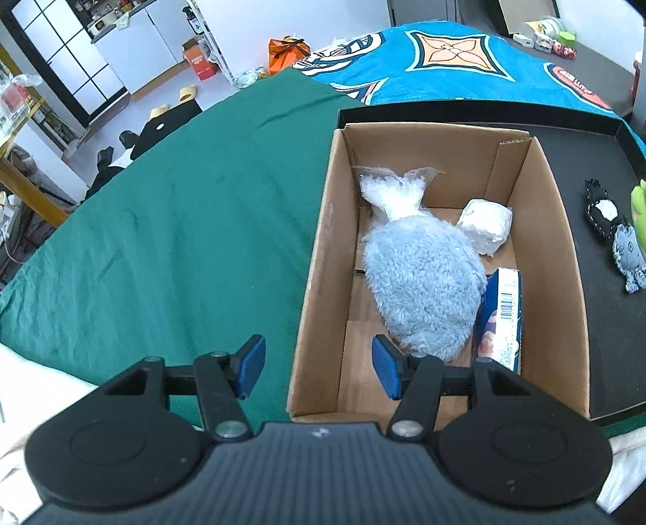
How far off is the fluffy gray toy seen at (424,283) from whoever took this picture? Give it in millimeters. About 160 millimeters
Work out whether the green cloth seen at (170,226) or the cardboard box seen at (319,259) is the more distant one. The green cloth
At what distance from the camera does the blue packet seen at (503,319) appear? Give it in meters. About 0.148 meters
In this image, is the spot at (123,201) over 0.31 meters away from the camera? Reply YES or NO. YES
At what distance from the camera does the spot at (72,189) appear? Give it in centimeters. About 120.4 centimeters
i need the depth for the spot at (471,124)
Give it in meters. About 0.293 meters
